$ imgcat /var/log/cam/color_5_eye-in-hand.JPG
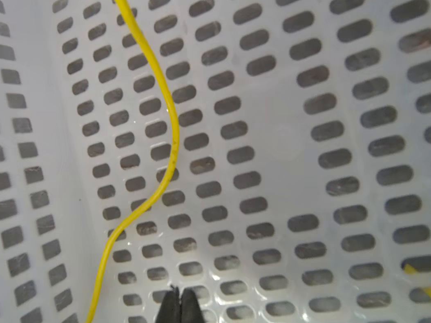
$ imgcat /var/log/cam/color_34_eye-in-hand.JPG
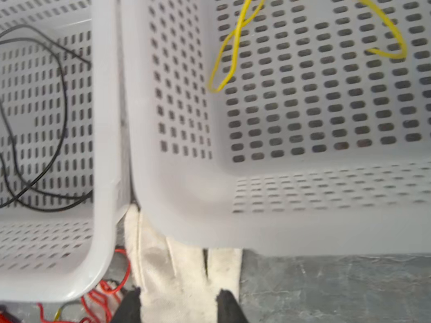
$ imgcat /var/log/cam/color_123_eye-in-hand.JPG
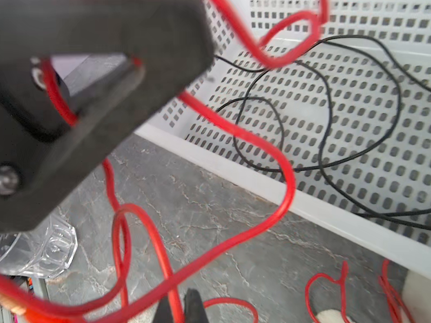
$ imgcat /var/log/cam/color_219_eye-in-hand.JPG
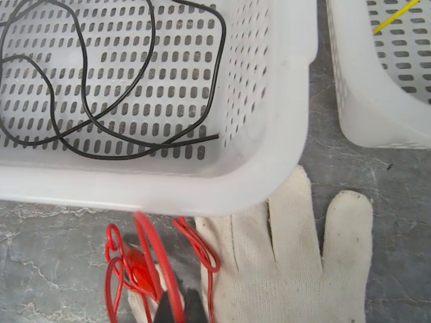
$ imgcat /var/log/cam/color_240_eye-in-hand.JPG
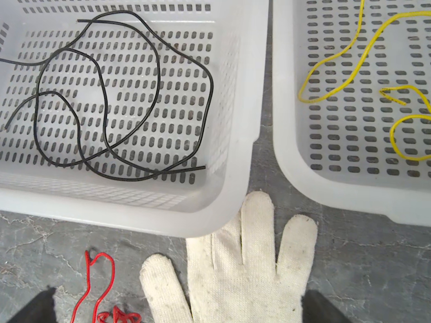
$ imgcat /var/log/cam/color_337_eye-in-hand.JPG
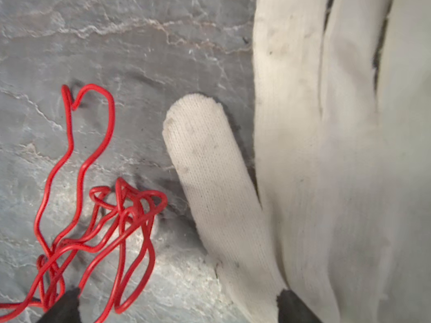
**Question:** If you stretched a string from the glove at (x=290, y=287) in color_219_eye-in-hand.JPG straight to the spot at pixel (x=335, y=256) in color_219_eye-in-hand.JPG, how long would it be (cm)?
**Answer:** 3.4

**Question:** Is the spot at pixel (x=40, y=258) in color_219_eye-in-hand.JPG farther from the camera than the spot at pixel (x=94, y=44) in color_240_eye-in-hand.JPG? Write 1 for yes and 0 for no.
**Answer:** 0

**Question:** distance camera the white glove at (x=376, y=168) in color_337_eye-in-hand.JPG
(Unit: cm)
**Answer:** 12.6

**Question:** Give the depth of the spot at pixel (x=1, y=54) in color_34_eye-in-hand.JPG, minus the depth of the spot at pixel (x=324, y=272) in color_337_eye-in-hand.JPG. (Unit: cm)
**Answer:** 15.4

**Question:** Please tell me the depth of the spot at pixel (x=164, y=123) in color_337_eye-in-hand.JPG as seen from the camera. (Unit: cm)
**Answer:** 13.7

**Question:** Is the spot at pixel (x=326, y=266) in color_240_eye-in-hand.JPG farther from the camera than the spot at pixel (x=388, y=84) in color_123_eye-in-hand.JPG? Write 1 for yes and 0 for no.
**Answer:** 0

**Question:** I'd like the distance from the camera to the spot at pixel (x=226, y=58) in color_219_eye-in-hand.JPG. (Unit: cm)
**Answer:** 22.2

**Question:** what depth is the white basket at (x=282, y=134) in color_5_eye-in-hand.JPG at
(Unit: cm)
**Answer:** 10.6

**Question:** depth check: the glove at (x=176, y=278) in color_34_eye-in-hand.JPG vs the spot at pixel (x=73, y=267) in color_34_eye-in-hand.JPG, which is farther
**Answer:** glove at (x=176, y=278) in color_34_eye-in-hand.JPG

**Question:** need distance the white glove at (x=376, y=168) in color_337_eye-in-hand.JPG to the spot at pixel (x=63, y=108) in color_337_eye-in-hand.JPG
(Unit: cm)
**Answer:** 15.6

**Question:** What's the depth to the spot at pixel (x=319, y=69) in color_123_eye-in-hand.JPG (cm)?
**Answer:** 34.3

